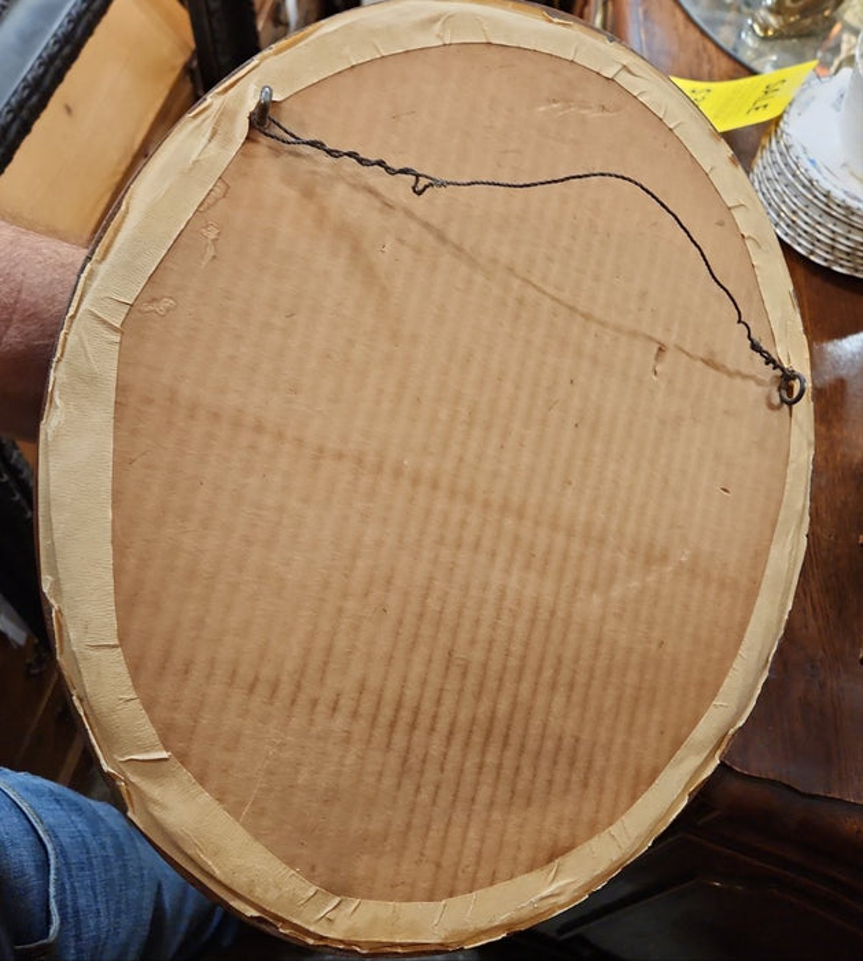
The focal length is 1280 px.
### How long do you think the twisted wire loop at 439,183 is?
Approx. 255 mm

### What's the distance to the yellow price tag at 745,96 from the camera position?
Approx. 763 mm

### So how far away from us is the twisted wire loop at 439,183 in this picture?
Approx. 536 mm

